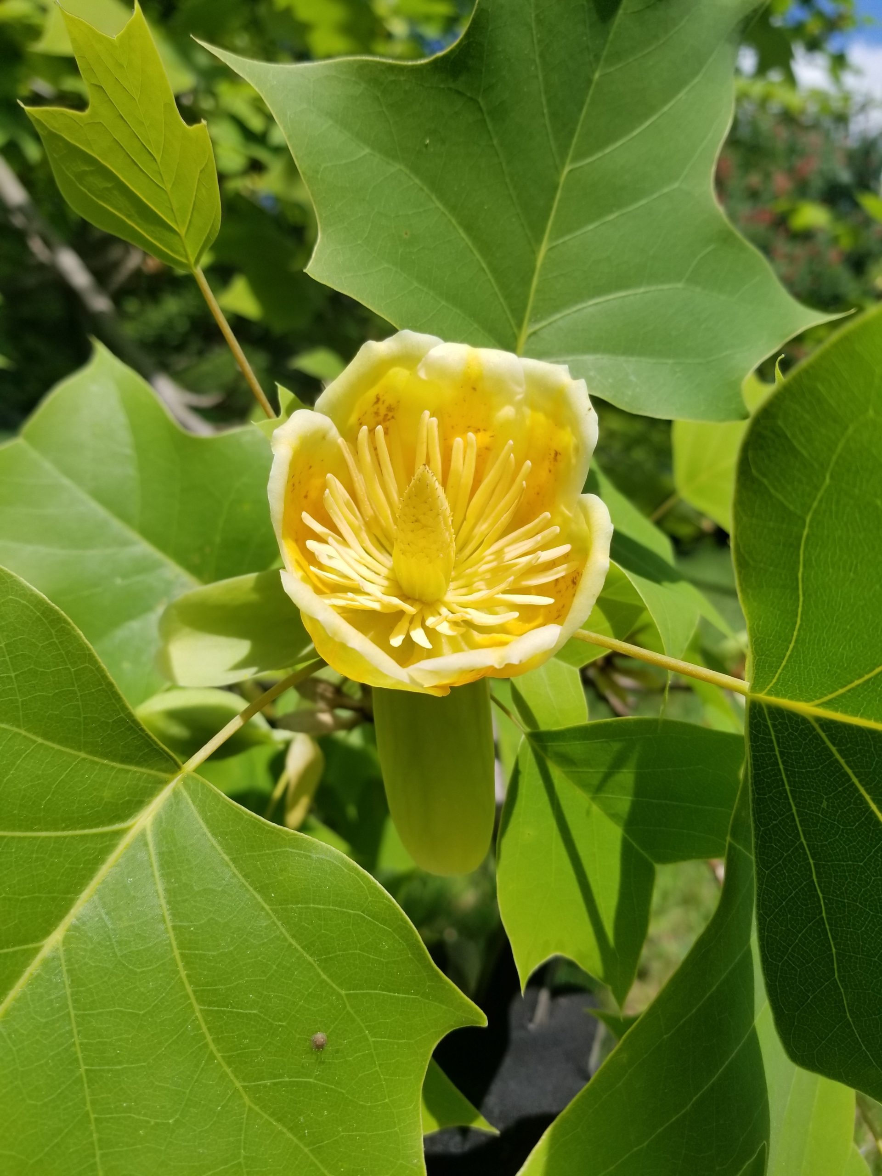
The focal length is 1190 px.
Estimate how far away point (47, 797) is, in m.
0.176
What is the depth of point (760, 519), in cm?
16.6
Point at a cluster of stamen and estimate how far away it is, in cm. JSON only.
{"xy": [432, 536], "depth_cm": 18.7}
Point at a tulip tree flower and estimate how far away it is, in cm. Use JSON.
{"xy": [439, 556], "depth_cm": 19.1}
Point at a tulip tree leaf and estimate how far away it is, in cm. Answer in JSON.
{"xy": [606, 834], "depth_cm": 20.6}
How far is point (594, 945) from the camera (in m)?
0.204
